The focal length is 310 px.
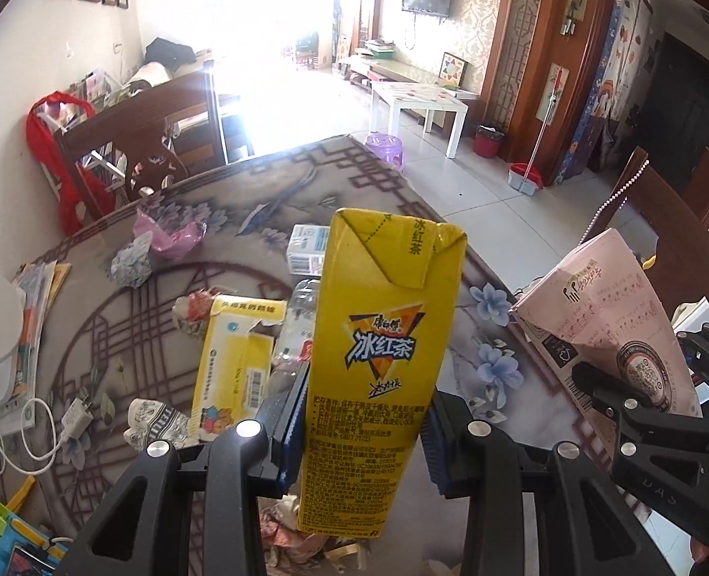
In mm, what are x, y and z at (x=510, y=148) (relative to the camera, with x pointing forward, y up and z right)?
(2008, 1105, 1206)

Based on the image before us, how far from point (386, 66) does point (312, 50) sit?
1.915 m

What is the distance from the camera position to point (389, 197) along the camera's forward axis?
487mm

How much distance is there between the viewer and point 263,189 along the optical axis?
1.632ft

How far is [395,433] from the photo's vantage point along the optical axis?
0.086 metres

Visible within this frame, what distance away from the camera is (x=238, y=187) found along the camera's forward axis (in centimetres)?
50.3

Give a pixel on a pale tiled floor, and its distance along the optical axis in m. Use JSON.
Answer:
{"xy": [469, 194], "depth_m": 1.786}

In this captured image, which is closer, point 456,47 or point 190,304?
point 190,304

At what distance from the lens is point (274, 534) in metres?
0.166

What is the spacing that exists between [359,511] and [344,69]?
429.6 cm

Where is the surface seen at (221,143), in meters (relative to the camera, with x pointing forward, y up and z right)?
(0.633, 0.347, -0.322)

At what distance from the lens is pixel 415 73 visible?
244.2cm

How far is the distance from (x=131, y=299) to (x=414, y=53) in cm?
344.0

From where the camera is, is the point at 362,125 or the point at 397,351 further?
the point at 362,125

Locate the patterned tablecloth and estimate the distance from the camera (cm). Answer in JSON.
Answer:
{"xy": [243, 183], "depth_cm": 51.0}

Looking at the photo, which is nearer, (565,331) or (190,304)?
(565,331)

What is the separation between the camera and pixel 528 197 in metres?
1.828

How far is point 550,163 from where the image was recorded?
178.3cm

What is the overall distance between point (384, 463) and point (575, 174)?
3.026 m
